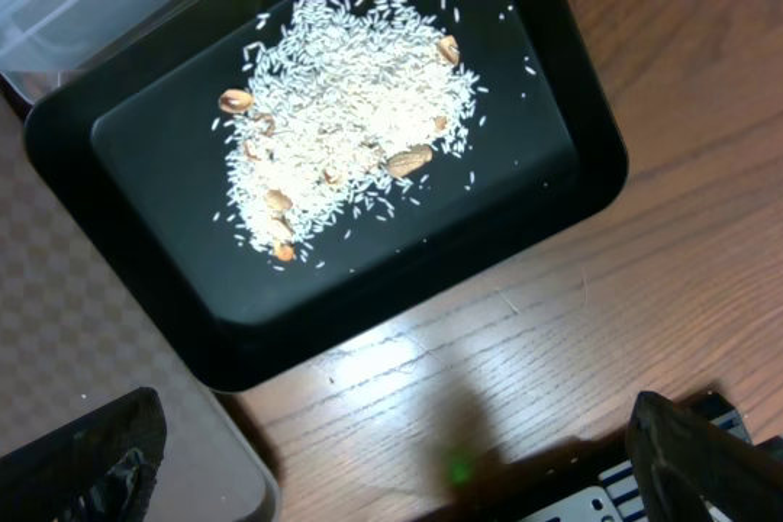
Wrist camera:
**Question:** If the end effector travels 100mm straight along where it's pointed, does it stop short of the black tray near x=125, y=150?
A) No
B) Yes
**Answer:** B)

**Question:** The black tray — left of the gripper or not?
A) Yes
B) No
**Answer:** A)

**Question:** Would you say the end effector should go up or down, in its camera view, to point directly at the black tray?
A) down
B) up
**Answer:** B)

